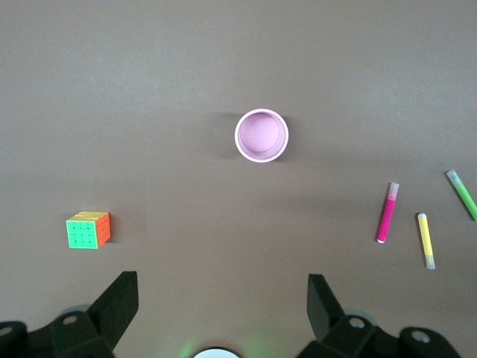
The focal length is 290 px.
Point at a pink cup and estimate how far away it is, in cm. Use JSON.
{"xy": [262, 130], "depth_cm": 57.5}
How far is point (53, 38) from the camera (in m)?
0.548
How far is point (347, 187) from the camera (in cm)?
60.2
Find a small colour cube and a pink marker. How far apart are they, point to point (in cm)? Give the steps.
Small colour cube: at (88, 230), depth ~ 57.4 cm
Pink marker: at (393, 190), depth ~ 59.5 cm
Offset in the image plane ~ 62.5 cm
Depth offset = 59.5 - 57.4 = 2.1 cm
Distance = sqrt(offset in the image plane**2 + depth offset**2) = sqrt(62.5**2 + 2.1**2) = 62.5 cm
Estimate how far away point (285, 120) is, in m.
0.573
